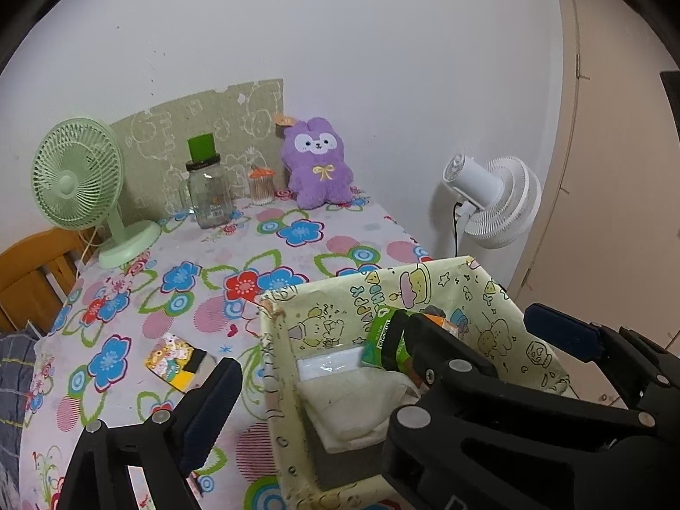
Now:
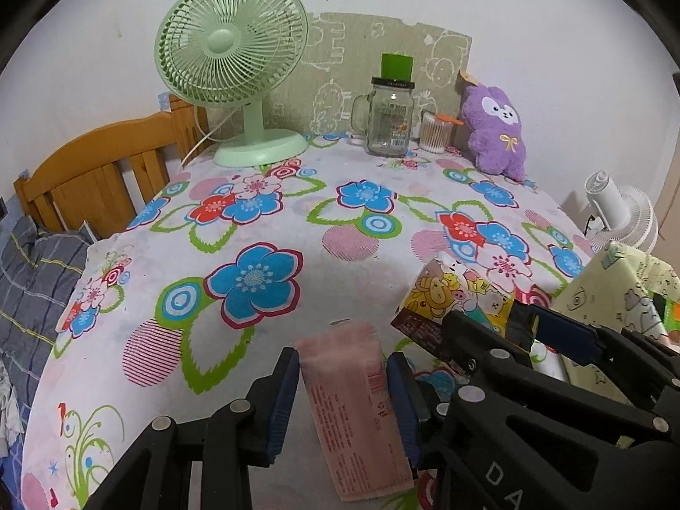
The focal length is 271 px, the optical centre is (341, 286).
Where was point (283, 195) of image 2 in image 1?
[131, 292]
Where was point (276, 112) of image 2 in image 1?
[138, 205]
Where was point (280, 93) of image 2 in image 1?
[136, 189]
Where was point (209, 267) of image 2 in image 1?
[89, 357]
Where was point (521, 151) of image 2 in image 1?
[341, 174]
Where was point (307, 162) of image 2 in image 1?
[153, 253]
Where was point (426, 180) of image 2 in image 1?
[235, 244]
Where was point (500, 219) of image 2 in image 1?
[289, 262]
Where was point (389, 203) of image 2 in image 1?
[192, 281]
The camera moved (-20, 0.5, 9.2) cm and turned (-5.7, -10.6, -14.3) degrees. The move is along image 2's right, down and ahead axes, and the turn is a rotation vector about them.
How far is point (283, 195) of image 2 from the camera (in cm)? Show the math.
Same point in image 1: (131, 292)
Lens distortion: too large to triangulate
Depth by eye ≈ 31.6 cm
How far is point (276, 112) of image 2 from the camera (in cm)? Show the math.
Same point in image 1: (138, 205)
Lens distortion: too large to triangulate
Depth by eye ≈ 47.7 cm
